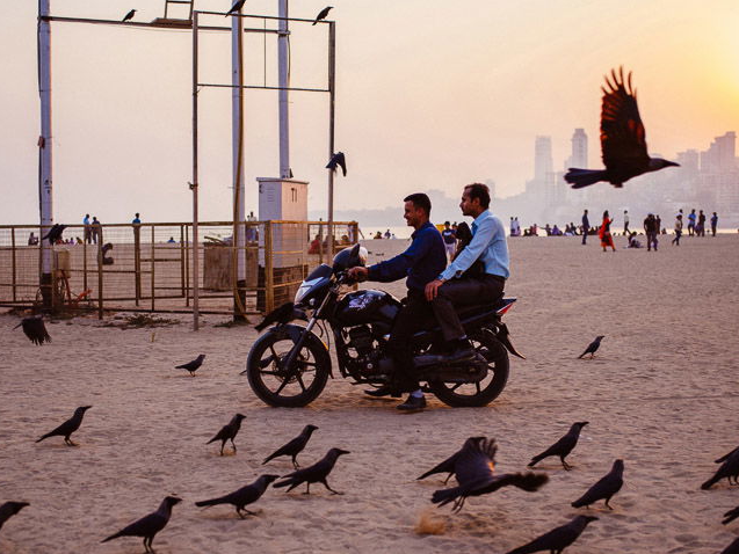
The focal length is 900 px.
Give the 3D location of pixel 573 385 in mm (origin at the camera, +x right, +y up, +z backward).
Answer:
(2117, -1125, -9307)

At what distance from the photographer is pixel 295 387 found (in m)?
8.68

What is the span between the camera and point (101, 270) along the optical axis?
1642cm

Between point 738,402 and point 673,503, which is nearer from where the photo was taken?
point 673,503

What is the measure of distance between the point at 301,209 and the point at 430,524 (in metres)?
13.6

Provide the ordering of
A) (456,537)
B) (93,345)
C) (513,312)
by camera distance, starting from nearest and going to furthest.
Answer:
(456,537) → (93,345) → (513,312)

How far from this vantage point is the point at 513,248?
5325 centimetres

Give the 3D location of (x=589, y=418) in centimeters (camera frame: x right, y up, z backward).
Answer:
(188, -121, -765)

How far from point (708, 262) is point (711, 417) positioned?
2778 cm

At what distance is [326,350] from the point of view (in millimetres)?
8169

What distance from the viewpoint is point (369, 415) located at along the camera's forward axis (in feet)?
26.0

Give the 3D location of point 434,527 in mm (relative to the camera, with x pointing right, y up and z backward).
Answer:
(350, -1351, -4827)

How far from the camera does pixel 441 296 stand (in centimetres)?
775

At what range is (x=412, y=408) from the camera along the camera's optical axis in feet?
26.1

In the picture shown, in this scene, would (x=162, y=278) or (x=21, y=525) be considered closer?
(x=21, y=525)

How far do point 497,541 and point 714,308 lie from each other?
1364 centimetres

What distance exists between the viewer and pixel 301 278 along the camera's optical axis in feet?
56.0

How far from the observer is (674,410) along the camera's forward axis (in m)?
7.89

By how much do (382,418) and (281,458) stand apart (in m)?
1.50

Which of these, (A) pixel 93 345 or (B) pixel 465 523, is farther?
(A) pixel 93 345

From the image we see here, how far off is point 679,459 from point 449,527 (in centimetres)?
219

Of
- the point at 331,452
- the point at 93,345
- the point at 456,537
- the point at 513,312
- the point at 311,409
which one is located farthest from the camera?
the point at 513,312

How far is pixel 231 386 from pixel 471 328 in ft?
9.45
